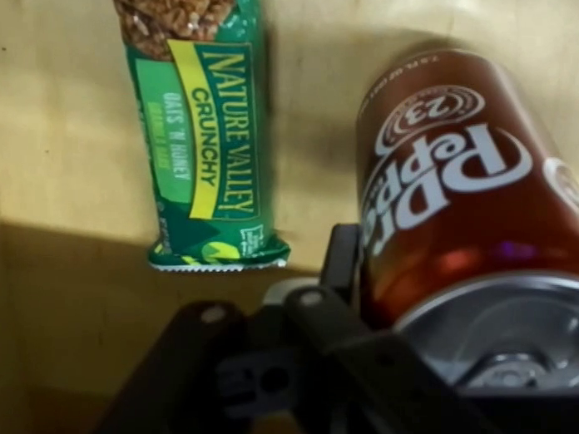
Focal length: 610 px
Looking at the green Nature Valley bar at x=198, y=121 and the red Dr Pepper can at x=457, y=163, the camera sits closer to the red Dr Pepper can.
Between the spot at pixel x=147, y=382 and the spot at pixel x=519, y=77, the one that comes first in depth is the spot at pixel x=147, y=382.
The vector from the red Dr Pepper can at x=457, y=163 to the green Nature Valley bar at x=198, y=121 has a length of 9 cm.
